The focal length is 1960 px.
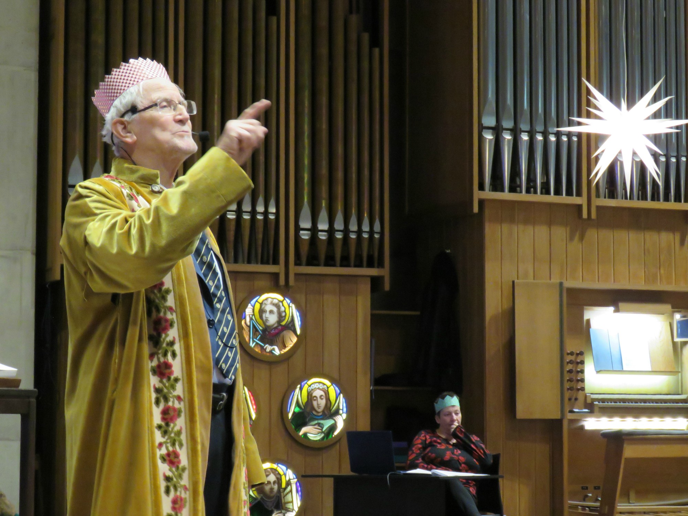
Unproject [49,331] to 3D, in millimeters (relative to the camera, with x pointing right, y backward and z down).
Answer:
(-1871, -12484, 465)

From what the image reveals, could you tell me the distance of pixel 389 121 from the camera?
15891mm

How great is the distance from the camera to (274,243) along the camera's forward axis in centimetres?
1327

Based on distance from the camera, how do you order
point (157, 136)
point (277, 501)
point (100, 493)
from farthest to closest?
point (277, 501), point (157, 136), point (100, 493)

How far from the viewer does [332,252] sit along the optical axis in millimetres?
13641

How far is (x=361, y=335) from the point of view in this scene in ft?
44.2

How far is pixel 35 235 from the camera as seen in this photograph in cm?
1216

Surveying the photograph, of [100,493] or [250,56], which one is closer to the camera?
[100,493]

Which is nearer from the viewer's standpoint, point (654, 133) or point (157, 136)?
point (157, 136)

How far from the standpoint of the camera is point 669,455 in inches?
521

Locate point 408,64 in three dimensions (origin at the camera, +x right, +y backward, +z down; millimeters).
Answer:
(520, -15922, -1566)

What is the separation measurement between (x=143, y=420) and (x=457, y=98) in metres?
10.8

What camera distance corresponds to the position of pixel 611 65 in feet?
48.4

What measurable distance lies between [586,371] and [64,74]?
4.52 m

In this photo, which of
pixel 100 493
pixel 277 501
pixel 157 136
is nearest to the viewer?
pixel 100 493

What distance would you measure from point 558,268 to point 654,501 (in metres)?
1.82

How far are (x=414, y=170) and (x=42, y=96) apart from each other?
12.0 ft

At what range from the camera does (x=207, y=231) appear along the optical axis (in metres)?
4.55

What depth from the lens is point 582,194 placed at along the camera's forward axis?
1429cm

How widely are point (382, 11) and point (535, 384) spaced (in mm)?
2899

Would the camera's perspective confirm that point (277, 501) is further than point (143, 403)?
Yes

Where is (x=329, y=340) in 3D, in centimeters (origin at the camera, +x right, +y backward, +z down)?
(-10, -1335, 56)

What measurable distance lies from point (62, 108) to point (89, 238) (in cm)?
865
